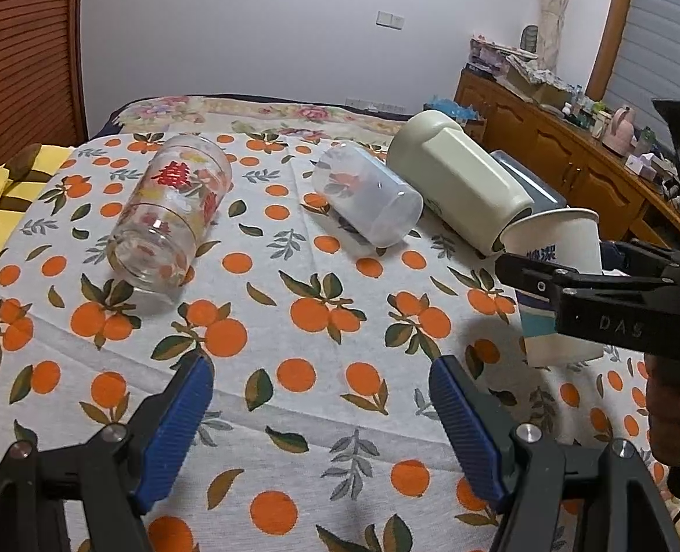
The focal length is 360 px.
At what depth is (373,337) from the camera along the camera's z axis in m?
0.218

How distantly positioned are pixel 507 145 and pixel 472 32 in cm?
90.9

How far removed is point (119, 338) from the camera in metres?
0.173

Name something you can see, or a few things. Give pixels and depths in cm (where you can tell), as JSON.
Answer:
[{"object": "glass tumbler", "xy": [171, 217]}, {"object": "orange-print tablecloth", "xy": [280, 287], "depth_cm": 23.1}]

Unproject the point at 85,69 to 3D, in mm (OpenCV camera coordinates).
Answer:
(-1513, -1234, 1459)

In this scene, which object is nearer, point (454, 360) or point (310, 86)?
point (454, 360)

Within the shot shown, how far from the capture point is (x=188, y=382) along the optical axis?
0.093 m

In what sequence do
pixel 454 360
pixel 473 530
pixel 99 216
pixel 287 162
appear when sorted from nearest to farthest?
pixel 454 360, pixel 473 530, pixel 99 216, pixel 287 162

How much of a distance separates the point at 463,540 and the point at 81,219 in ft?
1.118

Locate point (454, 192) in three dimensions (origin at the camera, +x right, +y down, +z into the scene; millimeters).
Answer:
(100, -71, 292)

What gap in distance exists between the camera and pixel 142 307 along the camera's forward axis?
0.192 meters

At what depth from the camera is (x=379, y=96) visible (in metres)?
2.116

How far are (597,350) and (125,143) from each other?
476 millimetres

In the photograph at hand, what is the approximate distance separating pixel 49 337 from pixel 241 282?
0.132 m

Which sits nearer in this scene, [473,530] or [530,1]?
[473,530]

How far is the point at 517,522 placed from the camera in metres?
0.048

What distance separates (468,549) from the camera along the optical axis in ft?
0.420

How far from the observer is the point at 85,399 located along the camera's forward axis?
0.463 ft
